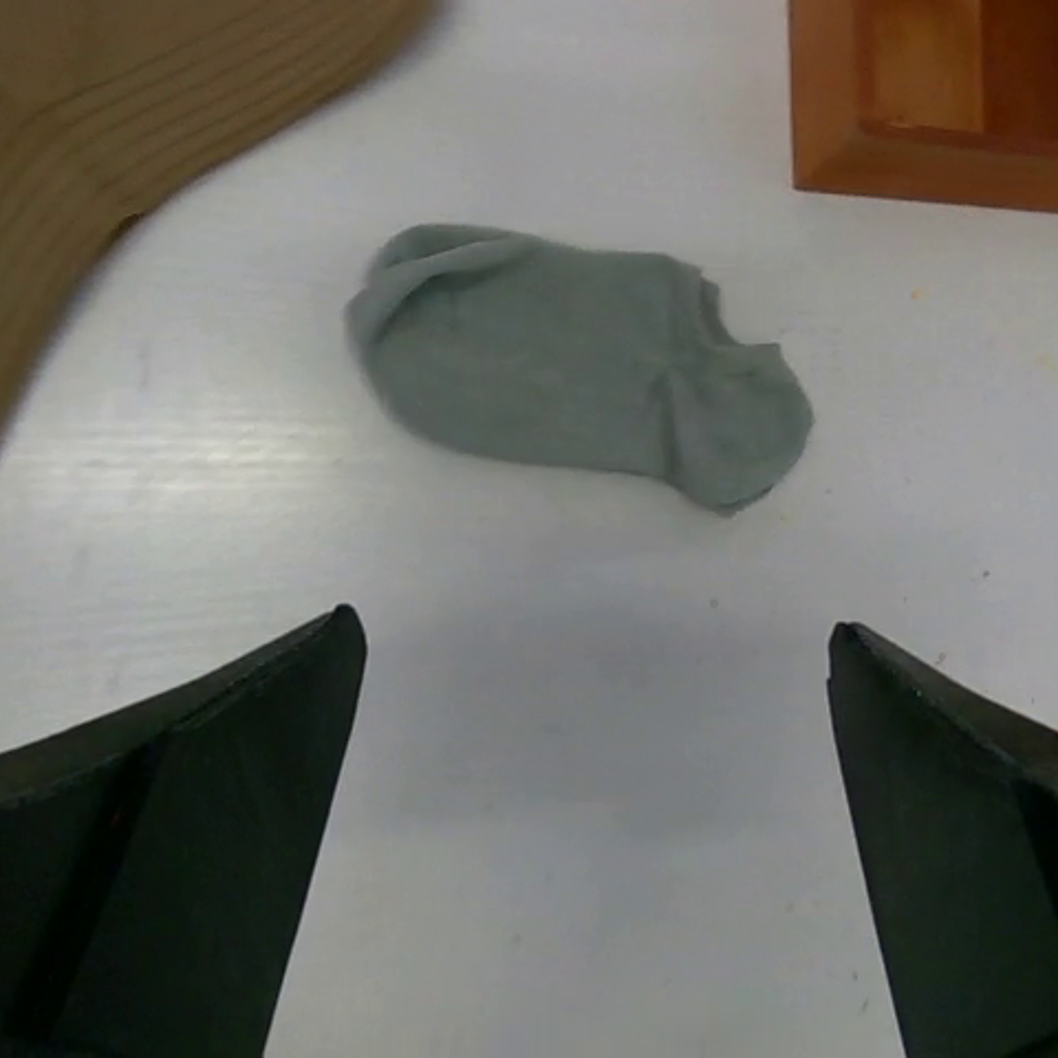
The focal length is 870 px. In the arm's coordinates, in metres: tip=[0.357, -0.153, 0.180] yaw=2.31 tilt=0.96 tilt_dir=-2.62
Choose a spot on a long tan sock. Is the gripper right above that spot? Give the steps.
Long tan sock: at (73, 111)
Where the gripper would land: (472, 602)
Error right in the picture ≈ -0.127 m
Error up in the picture ≈ 0.149 m
Picture right, in the arm's axes = (cos(yaw), sin(yaw)) = (cos(2.31), sin(2.31)) = (-0.674, 0.739)
Picture up, in the arm's axes = (-sin(yaw), cos(yaw)) = (-0.739, -0.674)
Move = error right × picture right + error up × picture up = -0.127 × (-0.674, 0.739) + 0.149 × (-0.739, -0.674) = (-0.025, -0.194) m
Goal = tip + move = (0.357, -0.153) + (-0.025, -0.194) = (0.332, -0.347) m
Length of the move = √((-0.025)² + (-0.194)²) = 0.196 m
Lined up (within 0.02 m)? 0.196 ≥ 0.02, so no
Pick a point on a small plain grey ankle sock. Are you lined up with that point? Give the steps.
Small plain grey ankle sock: at (510, 347)
Where the gripper would land: (472, 602)
Error right in the picture ≈ 0.009 m
Error up in the picture ≈ 0.089 m
Picture right, in the arm's axes = (cos(yaw), sin(yaw)) = (cos(2.31), sin(2.31)) = (-0.674, 0.739)
Picture up, in the arm's axes = (-sin(yaw), cos(yaw)) = (-0.739, -0.674)
Move = error right × picture right + error up × picture up = 0.009 × (-0.674, 0.739) + 0.089 × (-0.739, -0.674) = (-0.072, -0.053) m
Goal = tip + move = (0.357, -0.153) + (-0.072, -0.053) = (0.285, -0.206) m
Length of the move = √((-0.072)² + (-0.053)²) = 0.089 m
Lined up (within 0.02 m)? 0.089 ≥ 0.02, so no
